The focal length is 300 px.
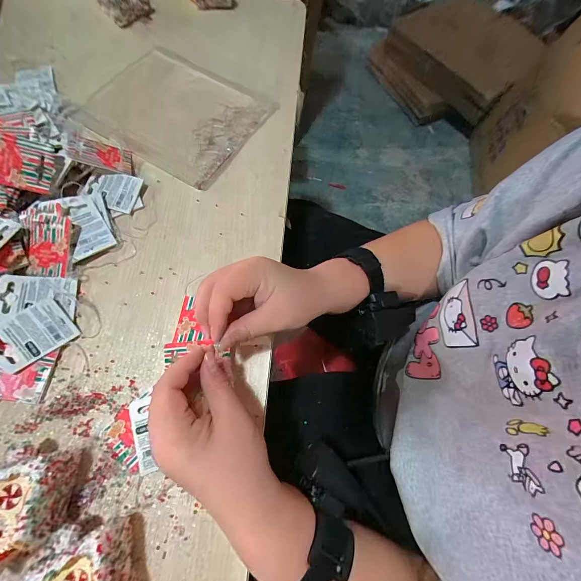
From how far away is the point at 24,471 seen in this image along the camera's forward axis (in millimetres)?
207

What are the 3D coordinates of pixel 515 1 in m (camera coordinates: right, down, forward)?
(0.964, -1.236, 1.288)

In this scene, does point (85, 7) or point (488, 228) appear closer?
point (488, 228)

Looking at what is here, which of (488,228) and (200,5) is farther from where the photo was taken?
(200,5)

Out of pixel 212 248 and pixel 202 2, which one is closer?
pixel 212 248

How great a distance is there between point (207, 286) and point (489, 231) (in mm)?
246

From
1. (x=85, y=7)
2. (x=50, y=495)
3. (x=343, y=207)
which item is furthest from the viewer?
(x=343, y=207)

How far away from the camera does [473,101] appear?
122.0cm

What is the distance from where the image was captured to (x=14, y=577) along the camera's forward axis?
0.729ft

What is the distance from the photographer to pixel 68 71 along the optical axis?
16.99 inches

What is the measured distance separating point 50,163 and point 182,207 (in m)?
0.133

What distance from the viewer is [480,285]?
0.241 meters

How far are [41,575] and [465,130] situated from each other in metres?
1.701

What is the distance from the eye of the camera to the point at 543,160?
0.225 metres

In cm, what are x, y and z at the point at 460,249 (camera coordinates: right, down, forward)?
(16.5, -3.9, 29.2)

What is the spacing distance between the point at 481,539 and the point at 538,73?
1245 mm

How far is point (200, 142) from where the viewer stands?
0.371m

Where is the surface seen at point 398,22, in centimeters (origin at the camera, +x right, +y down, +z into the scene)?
(40.6, -100.2, 112.7)

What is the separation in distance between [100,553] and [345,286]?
264 millimetres

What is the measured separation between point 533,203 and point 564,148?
0.129 ft

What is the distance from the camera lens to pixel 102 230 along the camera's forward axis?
316mm

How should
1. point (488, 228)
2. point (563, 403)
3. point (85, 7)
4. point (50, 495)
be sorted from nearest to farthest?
1. point (563, 403)
2. point (50, 495)
3. point (488, 228)
4. point (85, 7)

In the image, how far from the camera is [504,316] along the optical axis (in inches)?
9.14
